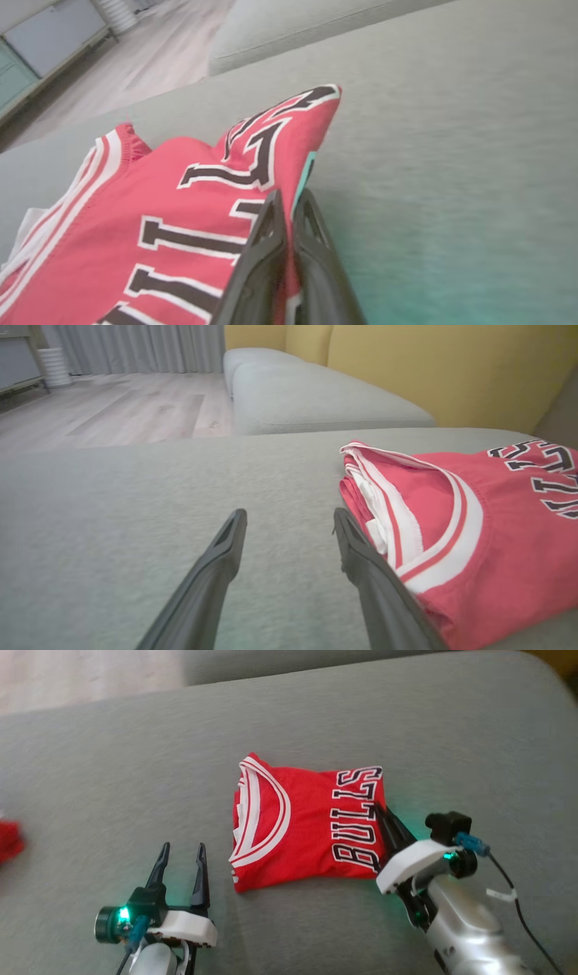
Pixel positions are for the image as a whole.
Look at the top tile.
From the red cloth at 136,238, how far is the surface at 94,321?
1.3 inches.
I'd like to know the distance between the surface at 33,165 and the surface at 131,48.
93.6 inches.
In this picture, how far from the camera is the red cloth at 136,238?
5.0 inches.
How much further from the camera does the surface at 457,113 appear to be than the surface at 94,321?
2.4 inches.
